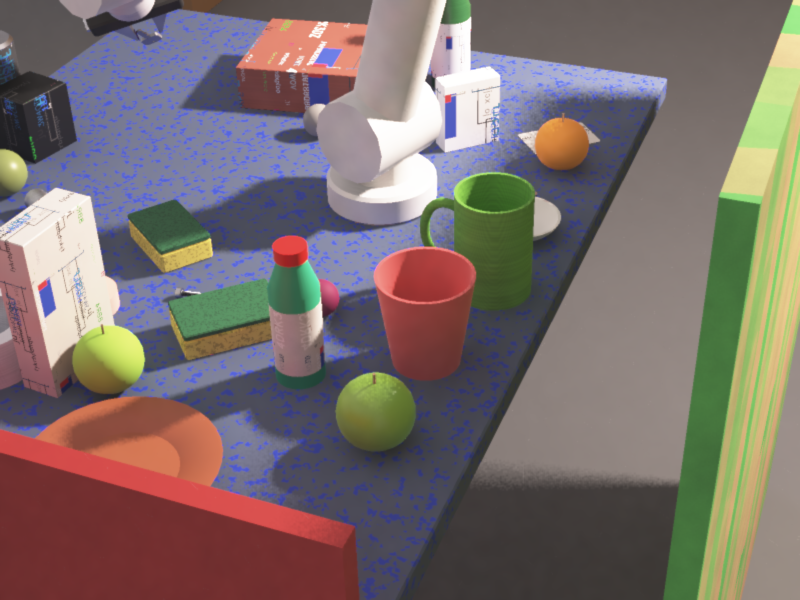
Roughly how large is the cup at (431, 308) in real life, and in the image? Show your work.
Physical size ≈ 12.1 cm
Edges: (419, 247), (446, 375)
Size in the image = √((446 - 419)² + (375 - 247)²) = 131 px
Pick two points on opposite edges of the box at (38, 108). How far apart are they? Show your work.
Physical size ≈ 10.6 cm
Edges: (38, 74), (38, 161)
Size in the image = 161 - 74 = 87 px
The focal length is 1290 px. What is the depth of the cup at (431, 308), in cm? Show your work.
Depth = focal length · physical size / size in the image = 1290 · 12.1 / 131 = 119.2 cm
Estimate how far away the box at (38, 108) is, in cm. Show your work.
Depth = focal length · physical size / size in the image = 1290 · 10.6 / 87 = 157.2 cm
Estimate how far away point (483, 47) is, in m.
3.395
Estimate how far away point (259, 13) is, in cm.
361.7
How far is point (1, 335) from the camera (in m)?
1.179
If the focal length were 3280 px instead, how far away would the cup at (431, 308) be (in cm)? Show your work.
Depth = focal length · physical size / size in the image = 3280 · 12.1 / 131 = 303.0 cm
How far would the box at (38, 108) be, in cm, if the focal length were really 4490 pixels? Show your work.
Depth = focal length · physical size / size in the image = 4490 · 10.6 / 87 = 547.1 cm
